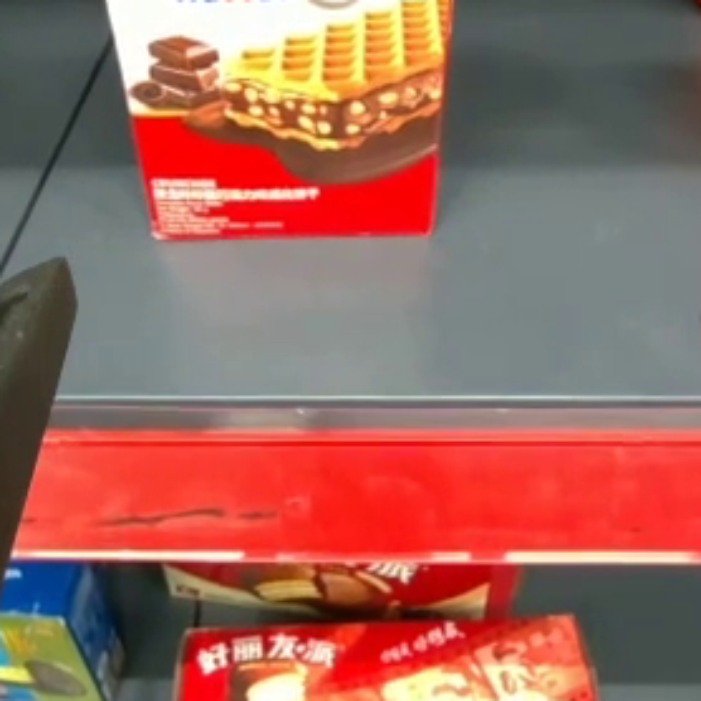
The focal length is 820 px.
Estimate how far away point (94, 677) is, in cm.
54.4
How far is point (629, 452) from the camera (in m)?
0.23
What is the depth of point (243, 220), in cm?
28.7
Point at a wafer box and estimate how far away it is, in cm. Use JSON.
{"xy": [278, 39], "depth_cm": 24.9}
